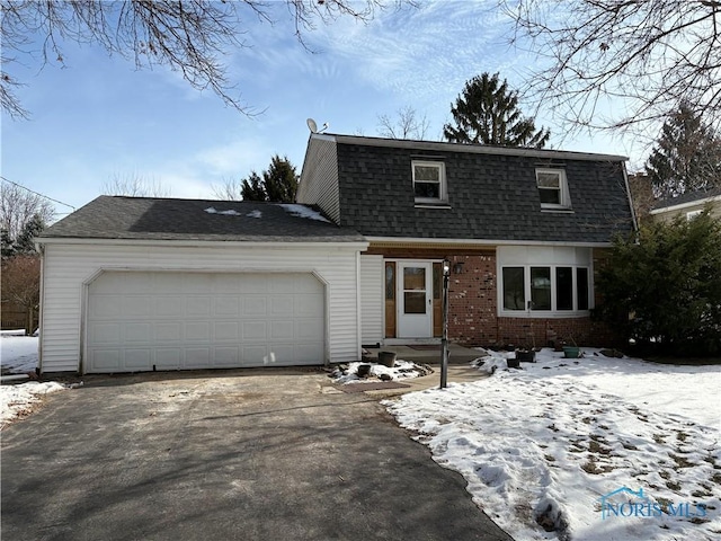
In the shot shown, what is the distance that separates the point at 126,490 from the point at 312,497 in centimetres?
158

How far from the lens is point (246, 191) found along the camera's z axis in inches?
1067

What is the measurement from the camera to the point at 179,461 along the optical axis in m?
4.57

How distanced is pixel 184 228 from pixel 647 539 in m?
9.58

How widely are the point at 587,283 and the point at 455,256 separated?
4.05 meters

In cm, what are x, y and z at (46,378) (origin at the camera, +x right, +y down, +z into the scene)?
(-591, 203, 872)

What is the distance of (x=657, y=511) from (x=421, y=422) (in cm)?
283

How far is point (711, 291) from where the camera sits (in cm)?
1100

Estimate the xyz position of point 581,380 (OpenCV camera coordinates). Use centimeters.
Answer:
(411, 204, 859)

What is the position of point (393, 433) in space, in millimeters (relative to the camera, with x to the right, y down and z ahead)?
(399, 1956, 5559)

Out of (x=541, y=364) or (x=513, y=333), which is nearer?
(x=541, y=364)

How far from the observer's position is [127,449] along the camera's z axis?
4.98m

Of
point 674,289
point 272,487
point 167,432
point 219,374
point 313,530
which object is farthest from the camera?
point 674,289

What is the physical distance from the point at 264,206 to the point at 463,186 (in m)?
5.57

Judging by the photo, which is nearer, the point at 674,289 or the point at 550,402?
the point at 550,402

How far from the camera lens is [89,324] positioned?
924 centimetres

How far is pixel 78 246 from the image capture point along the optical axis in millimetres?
9117

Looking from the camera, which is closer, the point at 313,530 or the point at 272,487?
the point at 313,530

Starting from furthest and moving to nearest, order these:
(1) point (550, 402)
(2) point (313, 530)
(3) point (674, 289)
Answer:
(3) point (674, 289) > (1) point (550, 402) > (2) point (313, 530)

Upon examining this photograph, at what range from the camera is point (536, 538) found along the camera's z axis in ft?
10.4

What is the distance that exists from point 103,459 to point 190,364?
16.9 feet

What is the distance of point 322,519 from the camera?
3438 millimetres

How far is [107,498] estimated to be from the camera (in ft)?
12.3
